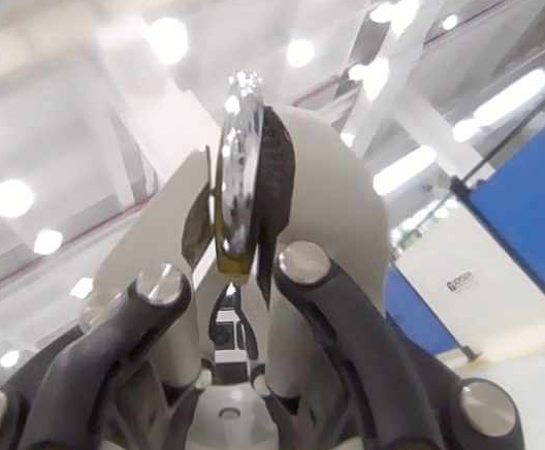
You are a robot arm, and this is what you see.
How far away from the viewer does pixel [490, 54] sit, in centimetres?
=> 623.3
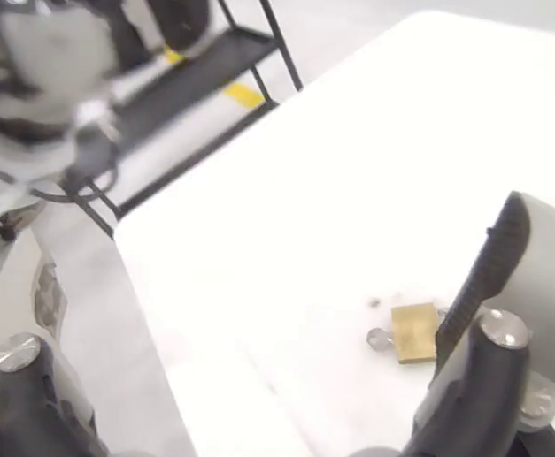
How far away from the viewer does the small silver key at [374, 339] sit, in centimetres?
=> 34.1
